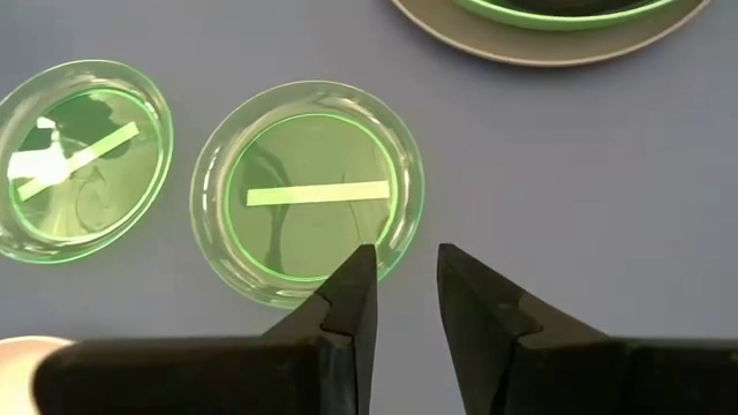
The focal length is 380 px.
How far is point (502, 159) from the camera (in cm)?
25.1
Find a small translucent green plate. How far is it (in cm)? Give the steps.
Position in the image: (306, 190)
Edges: (192, 226), (418, 153)
Apparent size = sqrt((418 - 192)**2 + (226 - 153)**2) = 237 px
Physical size ~ 16.3 cm
Distance from the camera = focal length * physical size / apparent size = 380 * 16.3 / 237 = 26.1 cm
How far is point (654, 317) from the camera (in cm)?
21.9
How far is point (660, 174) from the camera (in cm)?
23.9
